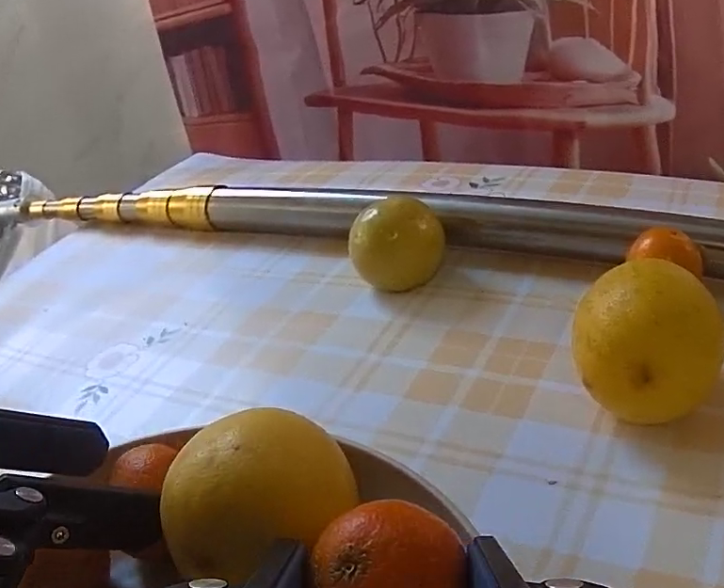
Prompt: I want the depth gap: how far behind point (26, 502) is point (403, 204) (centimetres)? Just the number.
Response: 20.8

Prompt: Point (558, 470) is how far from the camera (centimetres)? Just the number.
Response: 23.1

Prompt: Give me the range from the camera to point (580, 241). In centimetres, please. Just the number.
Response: 33.4

